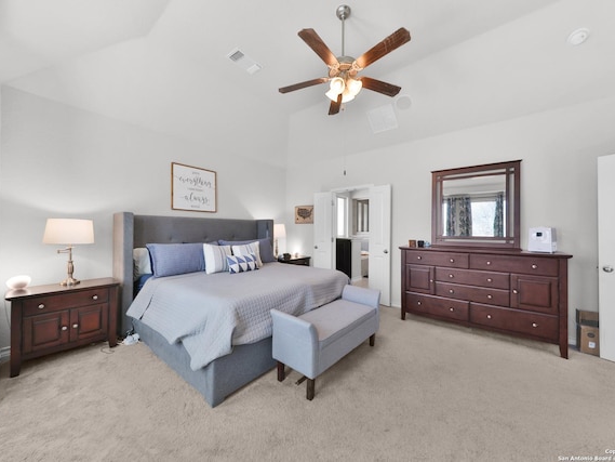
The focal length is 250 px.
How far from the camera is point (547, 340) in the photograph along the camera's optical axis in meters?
2.57

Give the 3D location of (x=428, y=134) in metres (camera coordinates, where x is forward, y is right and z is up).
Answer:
(3.70, 1.79, 1.43)

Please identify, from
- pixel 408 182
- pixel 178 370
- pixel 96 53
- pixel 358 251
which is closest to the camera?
pixel 178 370

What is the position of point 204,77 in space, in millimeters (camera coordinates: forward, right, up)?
(3092, -1289, 1921)

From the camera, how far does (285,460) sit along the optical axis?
1.35 metres

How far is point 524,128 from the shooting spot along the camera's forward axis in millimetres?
3060

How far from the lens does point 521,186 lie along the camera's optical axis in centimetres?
310

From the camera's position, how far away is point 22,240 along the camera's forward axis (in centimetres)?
242

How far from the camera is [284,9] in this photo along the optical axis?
7.36ft

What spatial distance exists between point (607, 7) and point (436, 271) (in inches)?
109

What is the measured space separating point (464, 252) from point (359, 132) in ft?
7.88

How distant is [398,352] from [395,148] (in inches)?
120

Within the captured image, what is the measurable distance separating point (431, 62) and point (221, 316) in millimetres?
3470

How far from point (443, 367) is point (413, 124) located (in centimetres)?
313

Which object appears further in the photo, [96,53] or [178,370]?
[96,53]

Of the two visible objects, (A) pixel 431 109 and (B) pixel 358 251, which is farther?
(B) pixel 358 251

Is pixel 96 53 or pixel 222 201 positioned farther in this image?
pixel 222 201

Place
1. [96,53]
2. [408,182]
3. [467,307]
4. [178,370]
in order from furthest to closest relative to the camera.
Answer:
[408,182] → [467,307] → [96,53] → [178,370]

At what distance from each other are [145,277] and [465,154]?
4442 mm

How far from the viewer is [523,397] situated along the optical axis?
188 centimetres

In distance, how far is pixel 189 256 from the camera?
307cm

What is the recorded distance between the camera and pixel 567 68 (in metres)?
2.53

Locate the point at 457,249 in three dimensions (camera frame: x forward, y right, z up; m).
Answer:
(3.14, 1.89, -0.23)
